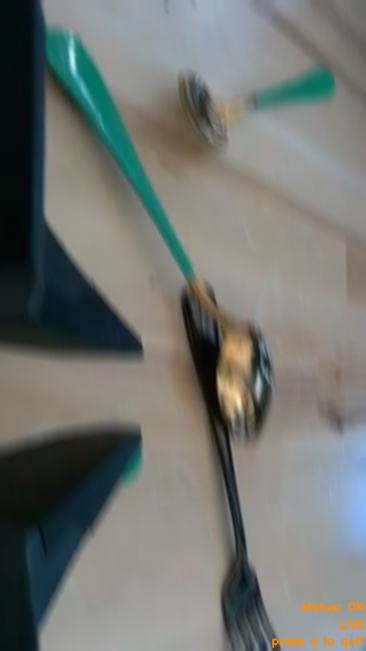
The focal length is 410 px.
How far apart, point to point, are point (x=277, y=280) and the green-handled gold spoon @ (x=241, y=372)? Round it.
Approximately 7 cm.

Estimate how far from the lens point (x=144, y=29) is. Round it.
About 20 cm from the camera.

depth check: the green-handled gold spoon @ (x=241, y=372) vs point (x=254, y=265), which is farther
It would be point (x=254, y=265).

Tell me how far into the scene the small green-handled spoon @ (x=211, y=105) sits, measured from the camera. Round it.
I'd say 22 cm.

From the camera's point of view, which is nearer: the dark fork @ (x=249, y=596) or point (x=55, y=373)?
Point (x=55, y=373) sits closer.

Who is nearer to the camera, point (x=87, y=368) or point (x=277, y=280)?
Point (x=87, y=368) sits closer.

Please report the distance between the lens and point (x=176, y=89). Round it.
That's 21 cm.

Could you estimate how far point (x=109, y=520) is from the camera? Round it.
Roughly 16 cm from the viewpoint.

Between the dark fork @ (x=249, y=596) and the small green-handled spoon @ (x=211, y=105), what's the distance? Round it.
Straight line: 25 cm.

